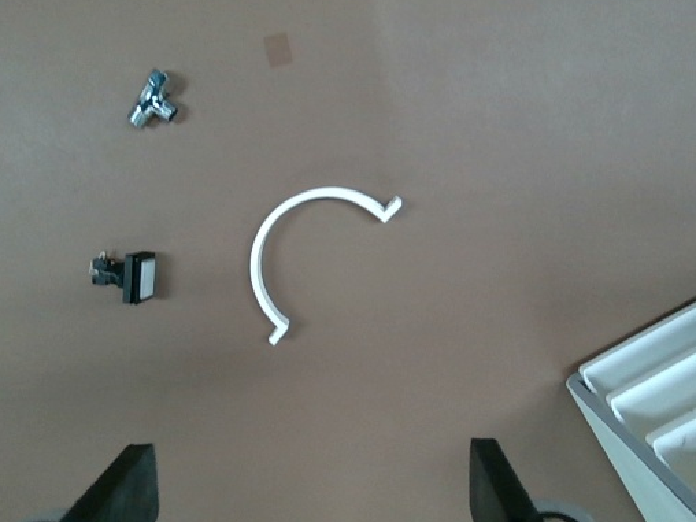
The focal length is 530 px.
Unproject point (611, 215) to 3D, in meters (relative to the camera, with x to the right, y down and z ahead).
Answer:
(0.275, -0.047, 0.548)

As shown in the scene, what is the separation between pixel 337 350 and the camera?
574mm

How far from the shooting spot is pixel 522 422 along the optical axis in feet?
1.936

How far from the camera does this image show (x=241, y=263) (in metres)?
0.556

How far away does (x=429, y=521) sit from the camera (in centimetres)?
61.2

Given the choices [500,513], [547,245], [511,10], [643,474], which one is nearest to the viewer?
[500,513]

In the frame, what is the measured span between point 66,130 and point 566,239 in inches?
20.65

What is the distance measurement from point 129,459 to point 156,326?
0.453 metres

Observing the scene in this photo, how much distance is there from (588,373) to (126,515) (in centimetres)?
52.9

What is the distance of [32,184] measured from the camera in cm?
54.0

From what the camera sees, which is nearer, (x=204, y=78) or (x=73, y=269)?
(x=204, y=78)

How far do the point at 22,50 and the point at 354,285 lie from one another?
1.329 feet

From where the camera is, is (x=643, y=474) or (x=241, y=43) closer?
(x=643, y=474)

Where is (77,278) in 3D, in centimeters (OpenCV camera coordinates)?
(-28.5, 1.9, 55.8)

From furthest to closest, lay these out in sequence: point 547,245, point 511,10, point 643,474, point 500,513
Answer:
point 547,245 → point 511,10 → point 643,474 → point 500,513

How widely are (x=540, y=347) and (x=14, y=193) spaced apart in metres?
0.576

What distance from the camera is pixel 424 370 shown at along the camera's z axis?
1.898ft

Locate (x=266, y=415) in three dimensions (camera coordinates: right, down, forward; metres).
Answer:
(-0.090, 0.170, 0.587)

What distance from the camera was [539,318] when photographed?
568mm

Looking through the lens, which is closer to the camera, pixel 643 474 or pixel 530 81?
pixel 643 474

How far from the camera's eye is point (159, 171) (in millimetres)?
539

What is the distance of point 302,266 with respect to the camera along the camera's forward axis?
0.557 m

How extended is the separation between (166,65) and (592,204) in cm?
45.4
